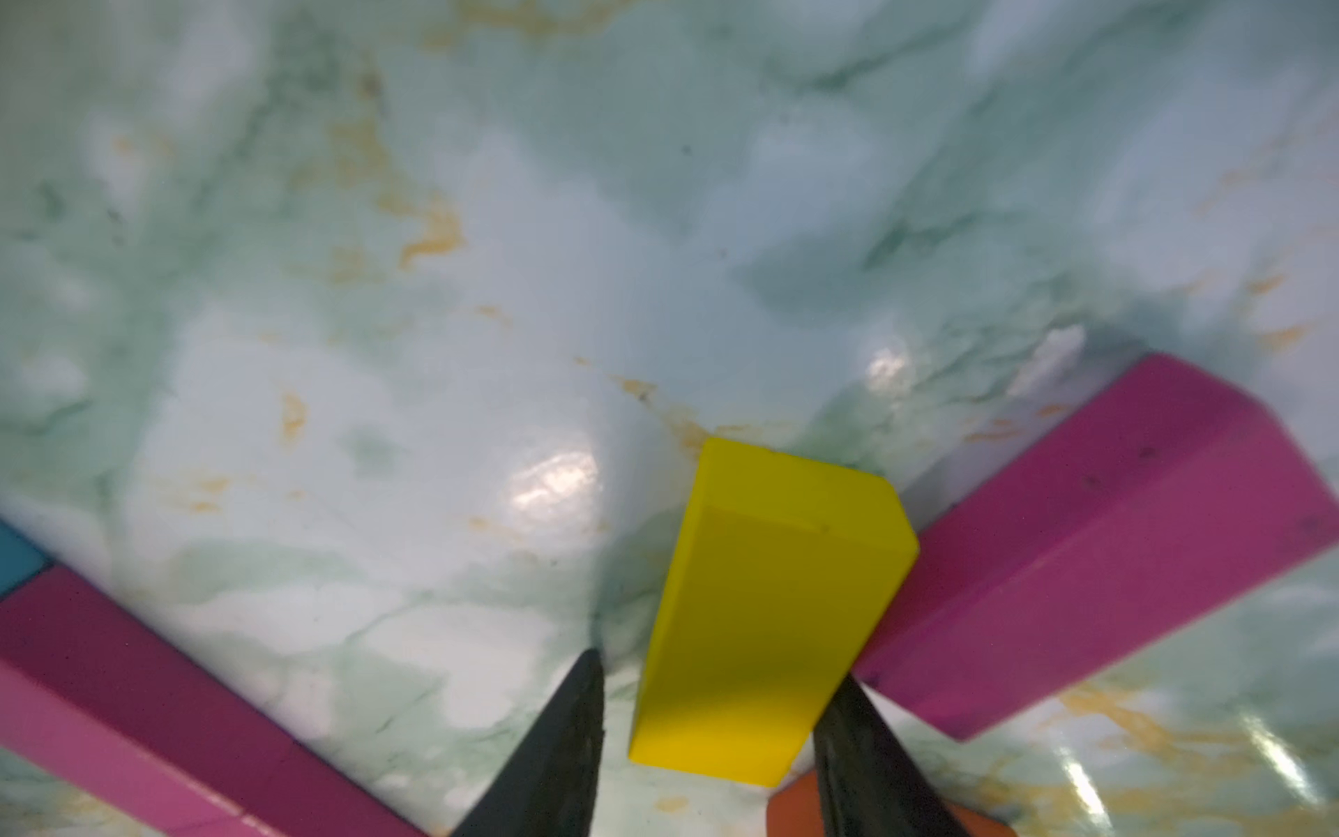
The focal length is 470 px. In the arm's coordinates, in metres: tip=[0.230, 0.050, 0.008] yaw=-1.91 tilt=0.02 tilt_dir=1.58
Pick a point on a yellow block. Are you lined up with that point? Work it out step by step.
Yellow block: pixel (797, 547)
Where the gripper would land: (697, 676)
Gap right in the picture ≈ 0.013 m
Gap up in the picture ≈ 0.045 m
Picture right, in the arm's axes = (cos(yaw), sin(yaw)) = (cos(-1.91), sin(-1.91)) = (-0.333, -0.943)
Picture up, in the arm's axes = (-sin(yaw), cos(yaw)) = (0.943, -0.333)
Move = gap right · picture right + gap up · picture up = 0.013 · (-0.333, -0.943) + 0.045 · (0.943, -0.333) = (0.038, -0.027) m
Target = tip + move = (0.230, 0.050) + (0.038, -0.027) = (0.268, 0.023) m
Length of the move = √(0.038² + (-0.027)²) = 0.047 m
Lined up (within 0.02 m)? 0.047 ≥ 0.02, so no
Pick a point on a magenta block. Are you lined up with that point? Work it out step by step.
Magenta block: pixel (1164, 501)
Where the gripper would land: (697, 676)
Gap right in the picture ≈ 0.058 m
Gap up in the picture ≈ 0.052 m
Picture right, in the arm's axes = (cos(yaw), sin(yaw)) = (cos(-1.91), sin(-1.91)) = (-0.333, -0.943)
Picture up, in the arm's axes = (-sin(yaw), cos(yaw)) = (0.943, -0.333)
Move = gap right · picture right + gap up · picture up = 0.058 · (-0.333, -0.943) + 0.052 · (0.943, -0.333) = (0.030, -0.072) m
Target = tip + move = (0.230, 0.050) + (0.030, -0.072) = (0.260, -0.022) m
Length of the move = √(0.030² + (-0.072)²) = 0.078 m
Lined up (within 0.02 m)? 0.078 ≥ 0.02, so no
